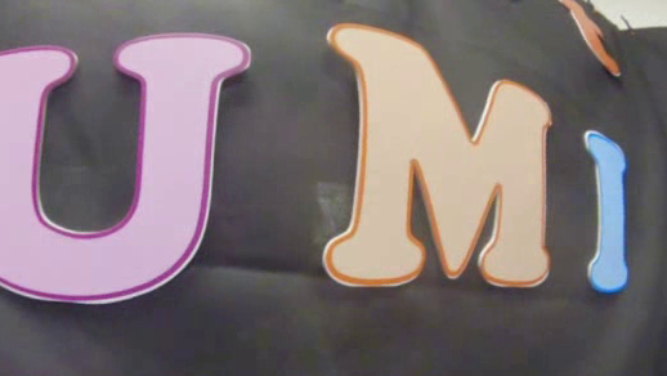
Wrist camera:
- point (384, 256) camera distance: 0.378 m
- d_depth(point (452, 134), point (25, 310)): 0.125 m
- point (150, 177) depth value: 0.336 m
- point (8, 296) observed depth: 0.300 m
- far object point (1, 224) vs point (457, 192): Point (457, 192)
